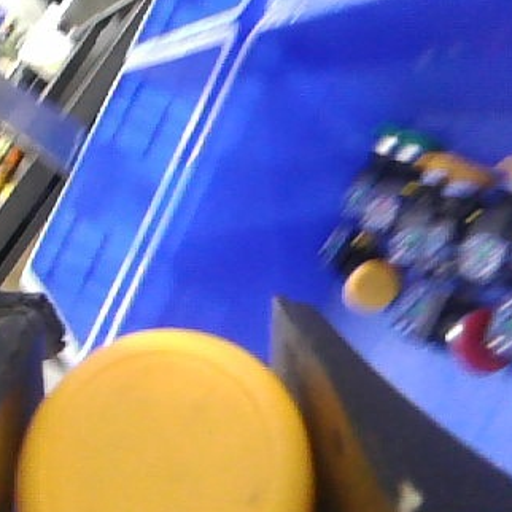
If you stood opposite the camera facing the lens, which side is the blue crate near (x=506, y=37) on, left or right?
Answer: left
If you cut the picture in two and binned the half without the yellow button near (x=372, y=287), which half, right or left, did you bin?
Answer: left
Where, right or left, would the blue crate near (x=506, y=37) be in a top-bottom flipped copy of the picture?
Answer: right
